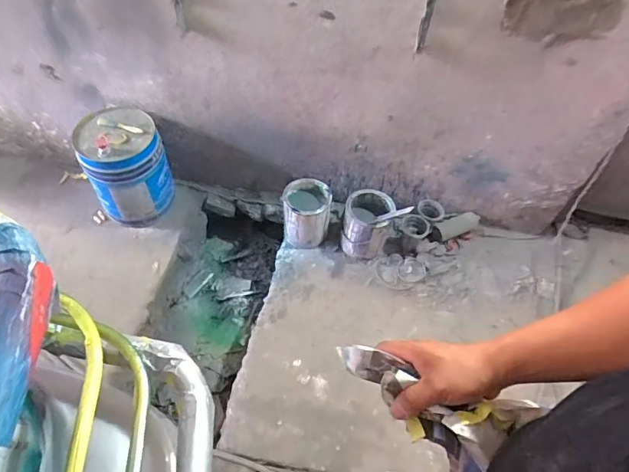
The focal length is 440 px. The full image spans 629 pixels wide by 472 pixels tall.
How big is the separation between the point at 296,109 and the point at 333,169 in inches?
12.73

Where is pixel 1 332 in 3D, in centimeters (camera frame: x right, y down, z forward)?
(-19.6, 6.1, 26.9)

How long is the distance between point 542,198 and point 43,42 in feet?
6.04

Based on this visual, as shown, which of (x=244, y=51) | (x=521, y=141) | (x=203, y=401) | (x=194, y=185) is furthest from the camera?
(x=194, y=185)

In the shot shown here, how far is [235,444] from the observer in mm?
1229

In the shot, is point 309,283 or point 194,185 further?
point 194,185

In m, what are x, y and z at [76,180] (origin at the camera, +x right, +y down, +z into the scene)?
(-1.008, -0.235, 1.828)

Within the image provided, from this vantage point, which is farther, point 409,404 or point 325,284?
point 325,284

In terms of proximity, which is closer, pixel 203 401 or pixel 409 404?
pixel 409 404

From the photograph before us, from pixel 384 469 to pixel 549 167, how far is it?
113.0 cm

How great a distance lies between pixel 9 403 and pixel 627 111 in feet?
5.13

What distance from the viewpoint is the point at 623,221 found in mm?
1932

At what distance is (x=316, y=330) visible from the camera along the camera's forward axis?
1.46m

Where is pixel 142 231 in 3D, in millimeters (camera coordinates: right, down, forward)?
(-681, -16, 1713)

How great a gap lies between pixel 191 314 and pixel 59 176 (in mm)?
799

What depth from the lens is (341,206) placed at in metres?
1.90

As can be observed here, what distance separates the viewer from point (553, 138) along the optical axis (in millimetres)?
1437

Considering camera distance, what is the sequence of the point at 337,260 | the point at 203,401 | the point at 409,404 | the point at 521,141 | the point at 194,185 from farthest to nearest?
the point at 194,185 > the point at 337,260 > the point at 521,141 > the point at 203,401 > the point at 409,404

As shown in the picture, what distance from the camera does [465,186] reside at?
1731mm

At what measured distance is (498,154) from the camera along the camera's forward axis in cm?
154.5

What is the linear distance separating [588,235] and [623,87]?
0.81 meters

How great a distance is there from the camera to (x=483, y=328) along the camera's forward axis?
4.993ft

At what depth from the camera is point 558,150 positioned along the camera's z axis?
57.93 inches
